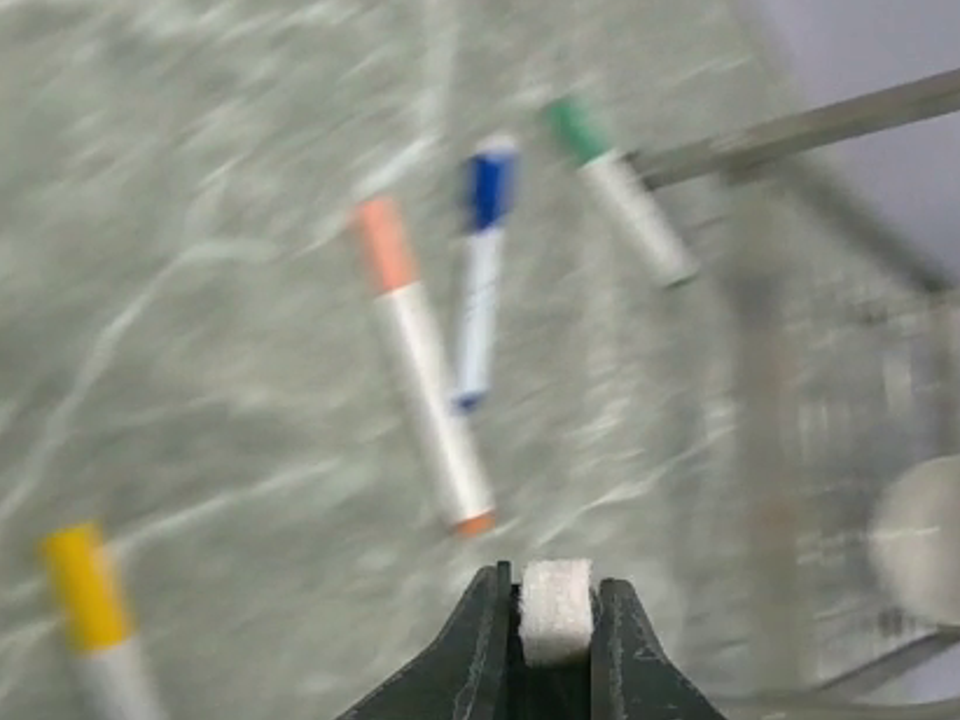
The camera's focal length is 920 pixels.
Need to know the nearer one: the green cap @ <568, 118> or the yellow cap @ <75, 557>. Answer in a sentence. It's the yellow cap.
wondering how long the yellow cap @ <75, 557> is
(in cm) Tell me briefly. Around 3.1cm long.
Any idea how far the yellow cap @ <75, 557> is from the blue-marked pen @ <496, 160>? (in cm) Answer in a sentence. That's roughly 22.0cm.
